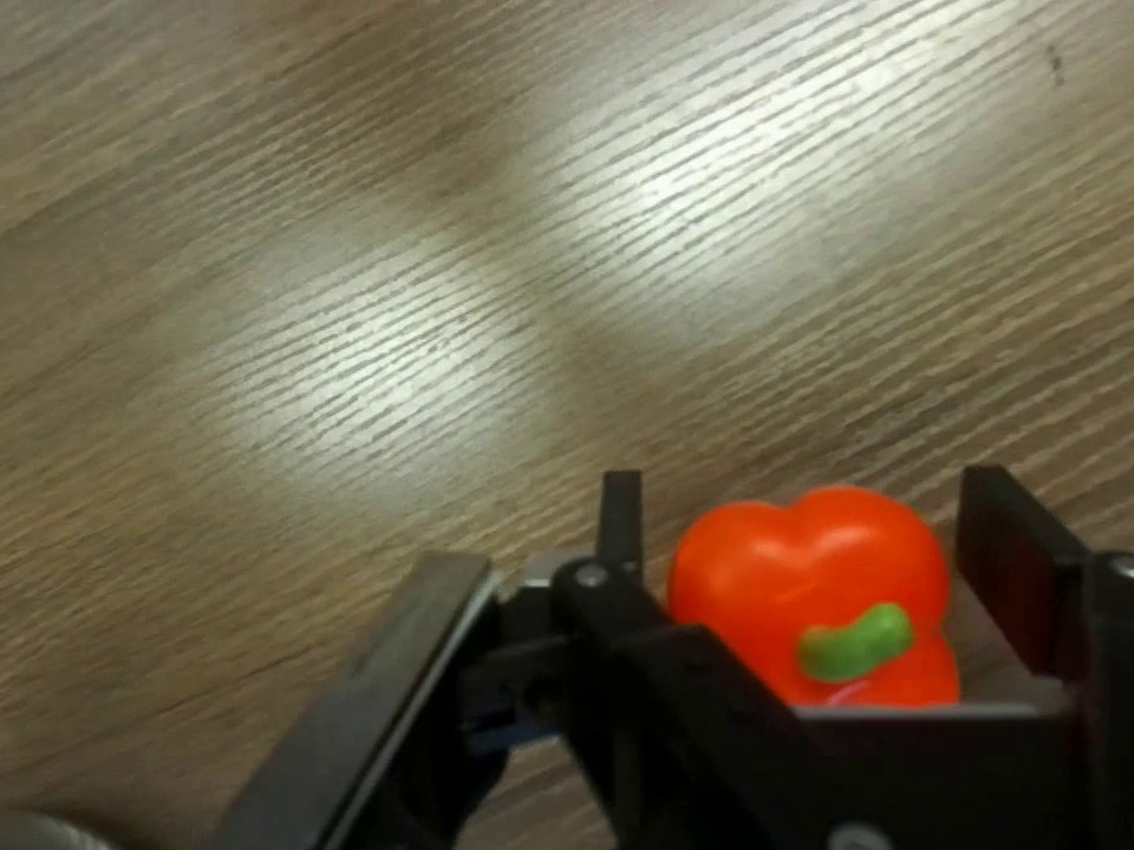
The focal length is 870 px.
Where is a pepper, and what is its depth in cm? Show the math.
Location: (812, 580)
Opposite edges: (667, 596), (949, 596)
Size in pixels = 949 - 667 = 282 px
Real size ≈ 4.9 cm
Distance from the camera = focal length · real size / size in pixels = 870 · 4.9 / 282 = 15.1 cm
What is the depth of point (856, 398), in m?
0.201
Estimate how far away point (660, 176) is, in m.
0.210
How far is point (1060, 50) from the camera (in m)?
0.202
